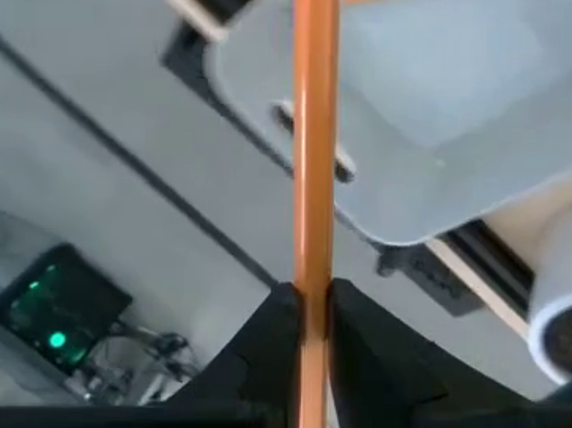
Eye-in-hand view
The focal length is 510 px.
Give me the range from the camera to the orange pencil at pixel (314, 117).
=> 0.09 m
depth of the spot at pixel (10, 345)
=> 2.28 m
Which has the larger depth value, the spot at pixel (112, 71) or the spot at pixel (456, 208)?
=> the spot at pixel (112, 71)
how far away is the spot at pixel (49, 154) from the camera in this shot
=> 2.04 m
